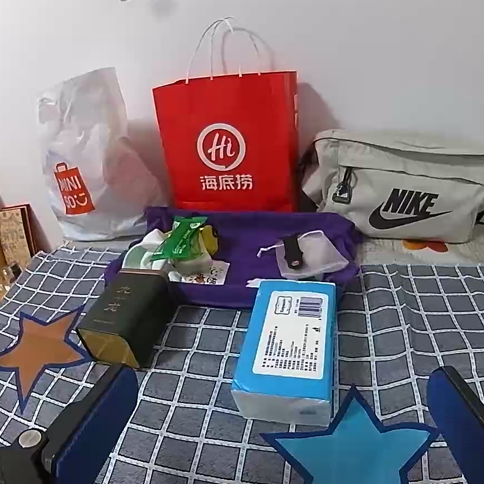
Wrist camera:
[request] Would panning the wrist camera slightly left bring the grey Nike bag @ (401, 185) nearer the image centre?
[reply] no
[request] Which of the blue box @ (283, 375) or the grey Nike bag @ (401, 185) would be the wrong answer to 'which is smaller in real life?'
[reply] the grey Nike bag
[request] If I push the grey Nike bag @ (401, 185) from its right side, will it move toward the centre or away from the centre of the photo?
[reply] toward the centre
